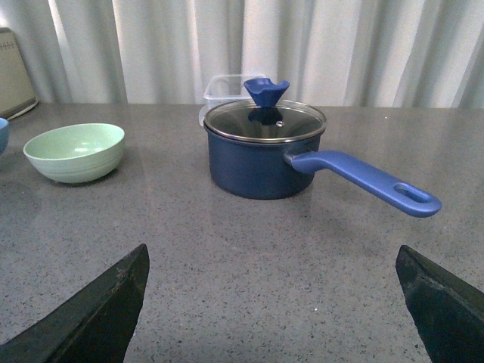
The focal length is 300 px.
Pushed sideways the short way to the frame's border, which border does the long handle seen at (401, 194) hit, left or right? right
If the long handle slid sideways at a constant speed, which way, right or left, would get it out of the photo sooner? right
